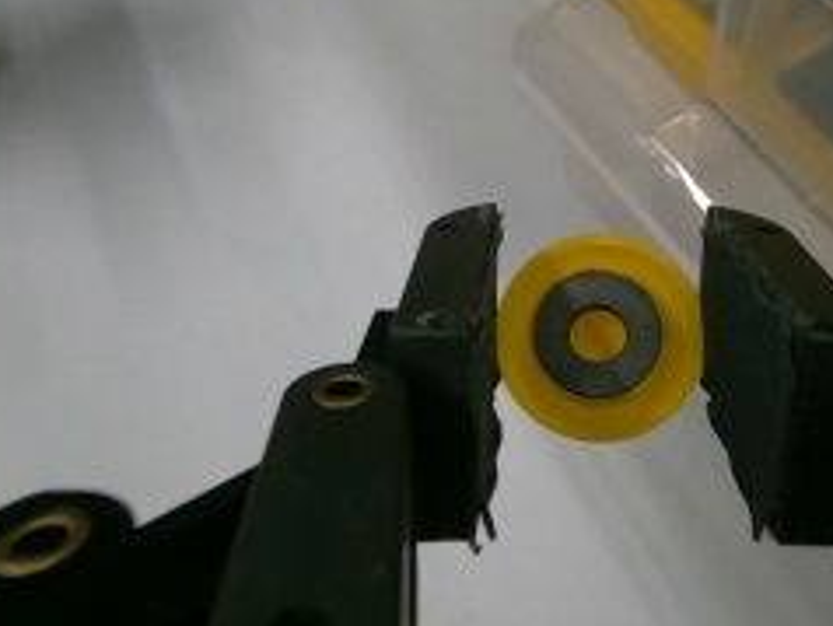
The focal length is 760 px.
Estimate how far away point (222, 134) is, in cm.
32.7
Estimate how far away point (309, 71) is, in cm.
34.3
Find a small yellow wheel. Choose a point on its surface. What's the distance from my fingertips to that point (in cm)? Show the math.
Where the fingertips would meet: at (584, 254), depth ≈ 11.2 cm
Small yellow wheel: at (600, 309), depth ≈ 8.6 cm
Ahead = object depth − fingertip depth = 8.6 − 11.2 = -2.6 cm
Right of the fingertips ≈ 0.0 cm
Down from the fingertips ≈ 0.5 cm
Total distance = √(ahead² + right² + down²) = √((-2.6)² + 0.0² + 0.5²) = 2.6 cm
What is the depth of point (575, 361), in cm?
8.6
